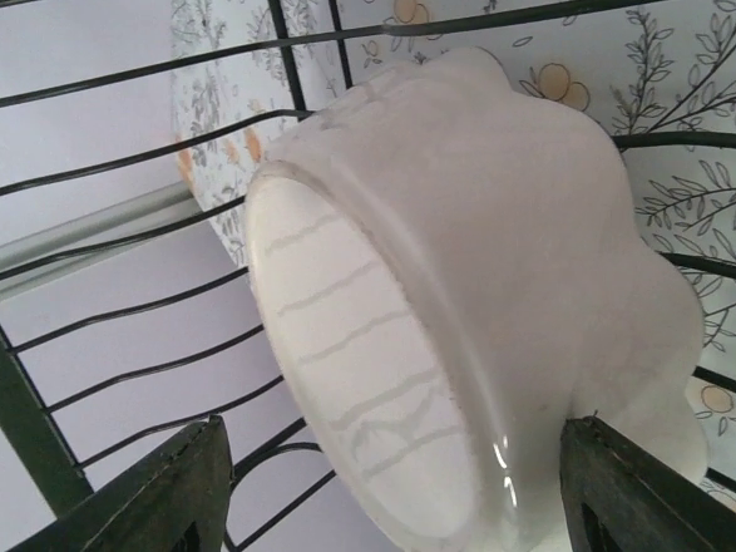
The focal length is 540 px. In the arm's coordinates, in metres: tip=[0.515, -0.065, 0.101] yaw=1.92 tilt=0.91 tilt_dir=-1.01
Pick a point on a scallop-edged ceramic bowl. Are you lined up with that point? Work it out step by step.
Scallop-edged ceramic bowl: pixel (479, 313)
Going straight down, the gripper lands at: (659, 257)
Gap right in the image ≈ -0.001 m
Gap up in the image ≈ 0.018 m, after correcting for the viewing angle (in raw pixels, the point is below the landing spot)
Image right, in the arm's axes = (cos(yaw), sin(yaw)) = (cos(1.92), sin(1.92)) = (-0.342, 0.940)
Image up, in the arm's axes = (-sin(yaw), cos(yaw)) = (-0.940, -0.342)
Move = gap right × image right + gap up × image up = -0.001 × (-0.342, 0.940) + 0.018 × (-0.940, -0.342) = (-0.017, -0.007) m
Target = tip + move = (0.515, -0.065) + (-0.017, -0.007) = (0.498, -0.072) m
Distance to move = √((-0.017)² + (-0.007)²) = 0.018 m
Lined up (within 0.02 m)? 0.018 < 0.02, so yes
